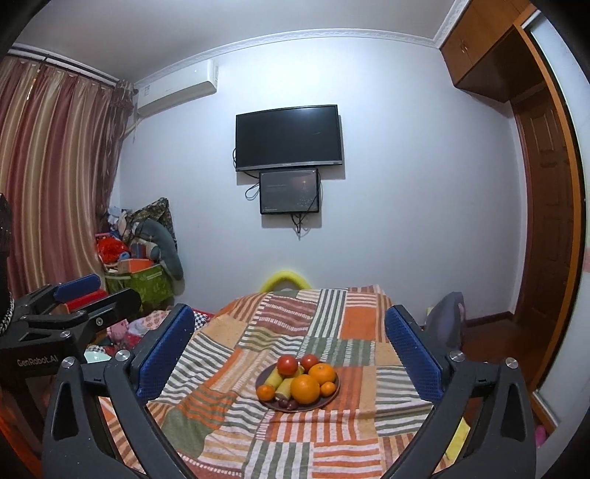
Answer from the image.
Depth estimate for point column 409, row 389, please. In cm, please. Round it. About 40 centimeters
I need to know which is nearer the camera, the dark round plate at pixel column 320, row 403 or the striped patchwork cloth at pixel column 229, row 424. The striped patchwork cloth
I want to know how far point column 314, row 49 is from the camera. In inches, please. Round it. About 53 inches
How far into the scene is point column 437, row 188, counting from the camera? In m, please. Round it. About 1.35 meters
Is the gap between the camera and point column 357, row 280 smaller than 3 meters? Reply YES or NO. YES
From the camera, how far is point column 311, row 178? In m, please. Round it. About 1.42 meters
